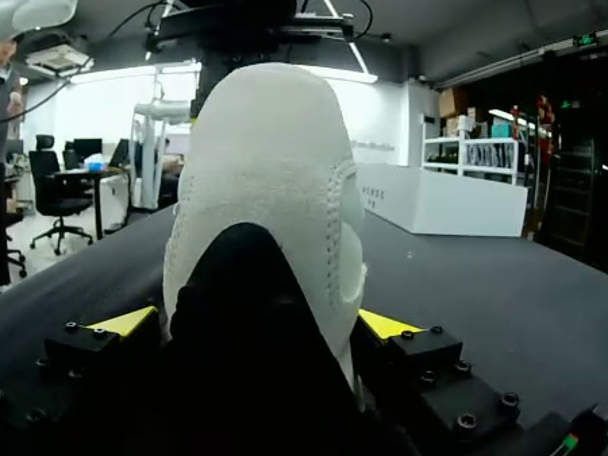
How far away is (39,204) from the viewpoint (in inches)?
69.46

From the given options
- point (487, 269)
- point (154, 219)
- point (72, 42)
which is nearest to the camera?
point (487, 269)

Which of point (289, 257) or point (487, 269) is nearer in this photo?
point (289, 257)

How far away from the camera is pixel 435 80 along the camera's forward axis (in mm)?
4357

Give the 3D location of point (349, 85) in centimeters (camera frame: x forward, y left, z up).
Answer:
(451.7, -86.5, 244.6)

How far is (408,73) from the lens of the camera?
4449 millimetres

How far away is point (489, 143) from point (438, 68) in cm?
187.6

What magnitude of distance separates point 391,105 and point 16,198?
22.167ft

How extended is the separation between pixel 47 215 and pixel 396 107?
5.35 m

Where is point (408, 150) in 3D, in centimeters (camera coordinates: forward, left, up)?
(472.2, -189.6, 133.3)

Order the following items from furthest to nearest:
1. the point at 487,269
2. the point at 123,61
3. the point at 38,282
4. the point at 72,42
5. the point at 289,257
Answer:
the point at 123,61
the point at 72,42
the point at 487,269
the point at 38,282
the point at 289,257

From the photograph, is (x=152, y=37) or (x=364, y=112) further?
(x=364, y=112)

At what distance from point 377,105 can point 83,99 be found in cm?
548.9

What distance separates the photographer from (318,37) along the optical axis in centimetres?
14.2

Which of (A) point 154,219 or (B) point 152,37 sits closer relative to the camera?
(B) point 152,37

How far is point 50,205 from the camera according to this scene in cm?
182.3

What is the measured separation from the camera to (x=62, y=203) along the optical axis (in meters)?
1.96

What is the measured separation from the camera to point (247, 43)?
143 mm

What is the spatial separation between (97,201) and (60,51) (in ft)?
11.71

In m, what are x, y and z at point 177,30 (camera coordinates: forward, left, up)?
(0.139, 0.076, 0.128)

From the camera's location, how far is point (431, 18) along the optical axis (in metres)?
3.07

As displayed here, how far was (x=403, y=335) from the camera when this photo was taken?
0.281 ft

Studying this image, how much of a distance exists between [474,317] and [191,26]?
275 mm
